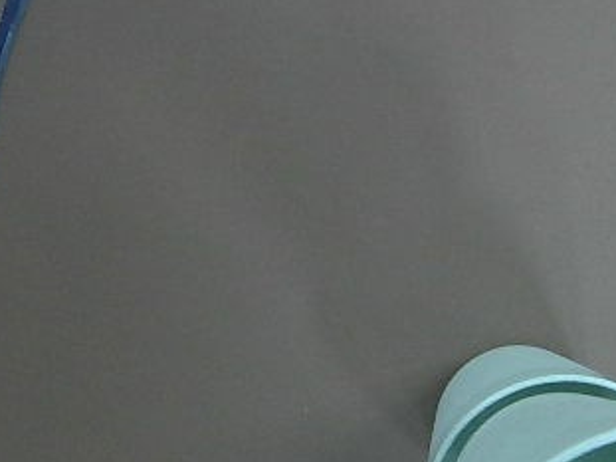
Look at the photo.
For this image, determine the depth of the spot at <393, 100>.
approx. 31.5 centimetres

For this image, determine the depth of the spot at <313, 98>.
approx. 31.6 centimetres

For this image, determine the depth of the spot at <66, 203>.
approx. 32.5 centimetres

